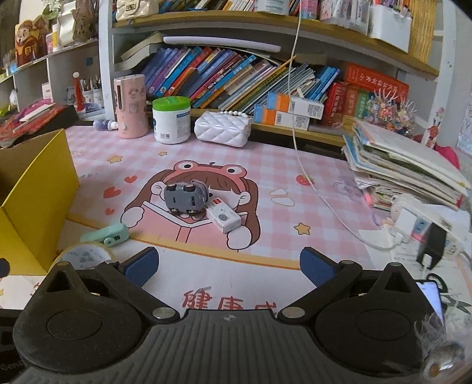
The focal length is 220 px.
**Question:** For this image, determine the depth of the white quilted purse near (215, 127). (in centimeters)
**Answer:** 47.8 cm.

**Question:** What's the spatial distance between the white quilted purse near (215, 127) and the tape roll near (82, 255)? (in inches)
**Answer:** 14.8 in.

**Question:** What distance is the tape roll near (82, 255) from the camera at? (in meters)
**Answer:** 0.214 m.

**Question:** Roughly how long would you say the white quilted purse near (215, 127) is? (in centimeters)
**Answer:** 12.9 cm.

